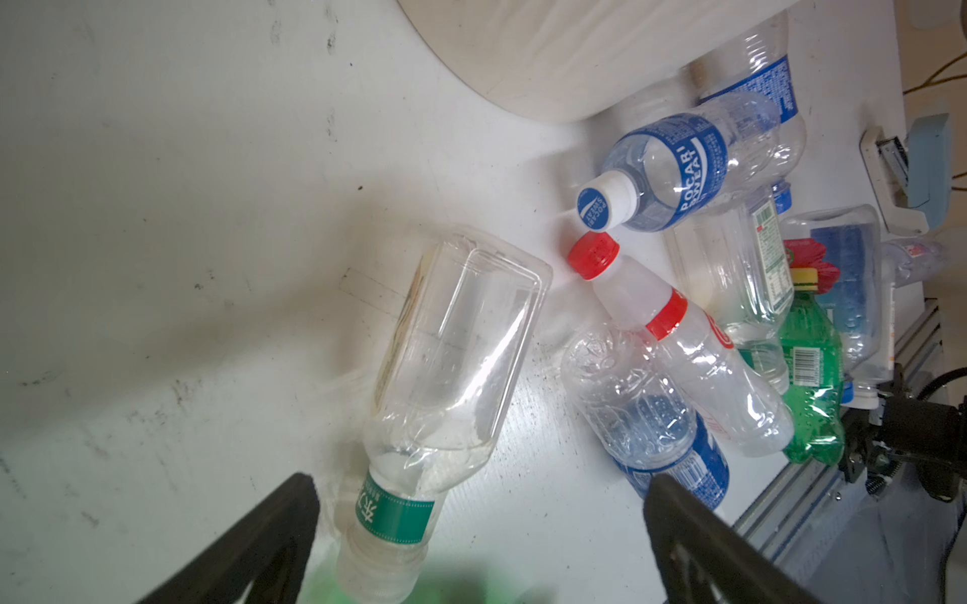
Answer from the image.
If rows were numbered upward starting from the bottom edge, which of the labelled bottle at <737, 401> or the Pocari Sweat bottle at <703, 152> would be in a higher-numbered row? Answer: the Pocari Sweat bottle
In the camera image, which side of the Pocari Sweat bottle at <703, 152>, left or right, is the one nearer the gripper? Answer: left
